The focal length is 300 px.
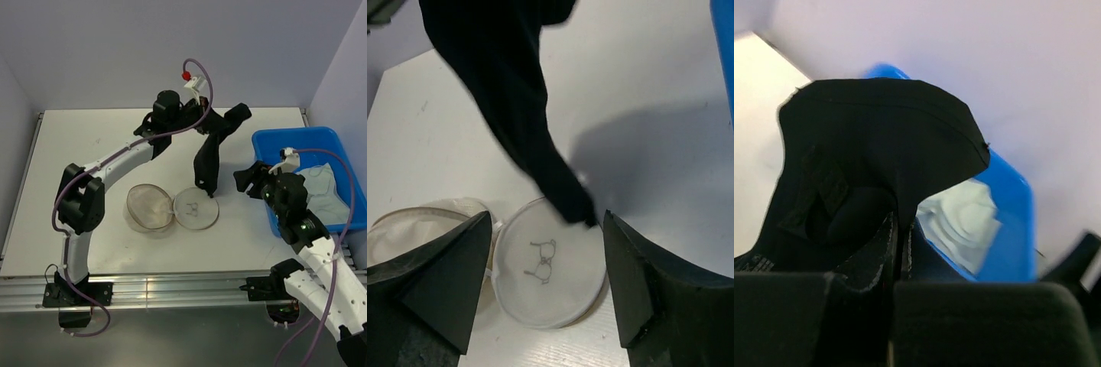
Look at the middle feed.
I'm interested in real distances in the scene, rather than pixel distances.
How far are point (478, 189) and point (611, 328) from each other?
0.291m

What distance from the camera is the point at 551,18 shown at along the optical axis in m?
0.232

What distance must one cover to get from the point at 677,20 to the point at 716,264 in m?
0.318

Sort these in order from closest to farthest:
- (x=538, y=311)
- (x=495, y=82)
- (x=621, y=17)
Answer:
1. (x=495, y=82)
2. (x=538, y=311)
3. (x=621, y=17)

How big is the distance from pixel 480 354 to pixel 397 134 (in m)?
0.524

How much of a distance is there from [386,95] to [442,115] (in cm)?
28.2

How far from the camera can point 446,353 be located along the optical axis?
9.3cm

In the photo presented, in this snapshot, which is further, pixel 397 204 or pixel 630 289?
pixel 397 204

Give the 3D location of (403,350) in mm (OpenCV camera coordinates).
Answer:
(-35, 40, 72)

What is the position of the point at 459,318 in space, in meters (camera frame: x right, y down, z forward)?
(-0.032, 0.047, 0.104)

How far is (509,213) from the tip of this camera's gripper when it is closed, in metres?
0.301

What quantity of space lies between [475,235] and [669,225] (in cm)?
25.5

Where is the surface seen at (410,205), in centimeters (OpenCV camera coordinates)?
(-26.8, 4.3, 57.8)

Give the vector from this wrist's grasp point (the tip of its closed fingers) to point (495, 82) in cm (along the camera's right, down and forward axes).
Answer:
(-3.5, -8.7, 5.7)

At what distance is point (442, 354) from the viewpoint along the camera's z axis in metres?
0.090

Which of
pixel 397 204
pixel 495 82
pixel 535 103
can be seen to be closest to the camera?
pixel 495 82

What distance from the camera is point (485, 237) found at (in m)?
0.138

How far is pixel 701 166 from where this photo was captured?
32.3 centimetres

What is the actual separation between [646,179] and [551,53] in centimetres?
29.0

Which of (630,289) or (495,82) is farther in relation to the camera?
(495,82)

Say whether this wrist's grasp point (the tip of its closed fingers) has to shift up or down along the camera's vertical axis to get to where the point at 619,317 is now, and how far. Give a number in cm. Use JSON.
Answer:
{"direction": "down", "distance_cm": 3.2}

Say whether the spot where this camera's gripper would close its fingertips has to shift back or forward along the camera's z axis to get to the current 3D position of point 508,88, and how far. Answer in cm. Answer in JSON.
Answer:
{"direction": "forward", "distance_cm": 6.2}

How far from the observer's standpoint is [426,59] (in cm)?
73.9

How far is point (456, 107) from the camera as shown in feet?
1.975

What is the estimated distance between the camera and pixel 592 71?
17.61 inches

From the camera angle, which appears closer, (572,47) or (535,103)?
(535,103)

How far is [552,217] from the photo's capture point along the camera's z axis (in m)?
0.401
